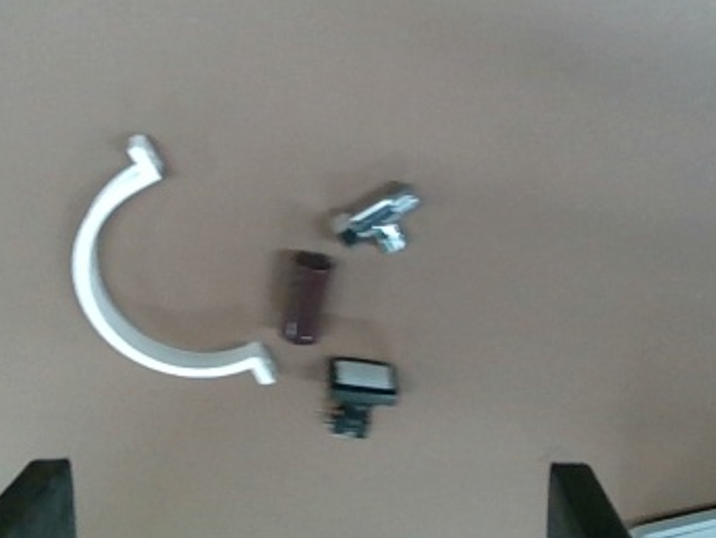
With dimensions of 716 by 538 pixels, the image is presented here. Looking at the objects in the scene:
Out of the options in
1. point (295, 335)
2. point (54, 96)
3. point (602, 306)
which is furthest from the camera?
point (602, 306)

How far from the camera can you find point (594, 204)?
1.909 ft

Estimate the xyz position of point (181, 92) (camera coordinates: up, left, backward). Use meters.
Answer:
(0.116, 0.115, -0.520)

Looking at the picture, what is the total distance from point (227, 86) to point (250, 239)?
11.0cm

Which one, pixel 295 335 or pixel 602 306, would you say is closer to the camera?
pixel 295 335

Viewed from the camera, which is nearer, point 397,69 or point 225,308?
point 397,69

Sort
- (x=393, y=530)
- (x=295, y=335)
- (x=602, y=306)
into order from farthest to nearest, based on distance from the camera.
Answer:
1. (x=393, y=530)
2. (x=602, y=306)
3. (x=295, y=335)

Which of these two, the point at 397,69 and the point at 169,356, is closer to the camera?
the point at 397,69

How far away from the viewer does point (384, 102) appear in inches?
21.08

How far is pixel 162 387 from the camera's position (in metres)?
0.61

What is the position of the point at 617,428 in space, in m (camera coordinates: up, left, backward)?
(-0.130, -0.213, -0.670)

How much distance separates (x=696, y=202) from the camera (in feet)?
1.93

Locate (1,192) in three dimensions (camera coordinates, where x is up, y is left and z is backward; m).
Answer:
(0.052, 0.240, -0.538)

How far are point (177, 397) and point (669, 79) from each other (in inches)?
16.75

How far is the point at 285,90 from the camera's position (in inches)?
20.67

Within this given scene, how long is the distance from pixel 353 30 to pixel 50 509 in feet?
1.38

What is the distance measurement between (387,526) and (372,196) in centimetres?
29.4

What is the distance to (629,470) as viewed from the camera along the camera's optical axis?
27.16 inches

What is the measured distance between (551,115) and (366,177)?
0.14 meters

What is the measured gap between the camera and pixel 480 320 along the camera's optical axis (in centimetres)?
61.4

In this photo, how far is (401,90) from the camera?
1.746ft

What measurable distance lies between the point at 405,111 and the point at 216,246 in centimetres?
16.2

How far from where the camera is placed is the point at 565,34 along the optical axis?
1.726 feet
